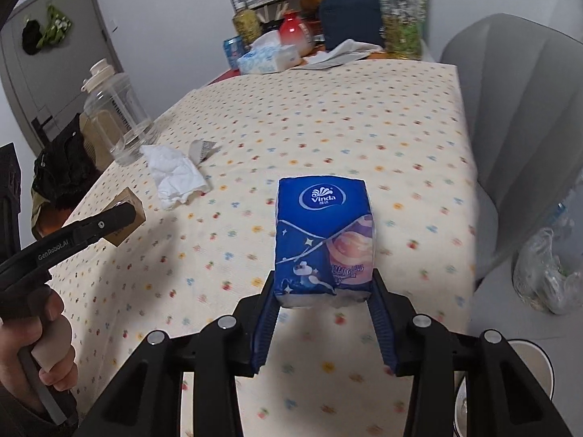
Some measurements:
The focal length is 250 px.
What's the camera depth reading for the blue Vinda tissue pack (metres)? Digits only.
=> 0.128
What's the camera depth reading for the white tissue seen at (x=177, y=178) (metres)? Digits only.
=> 0.234
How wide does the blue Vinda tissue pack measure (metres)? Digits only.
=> 0.048
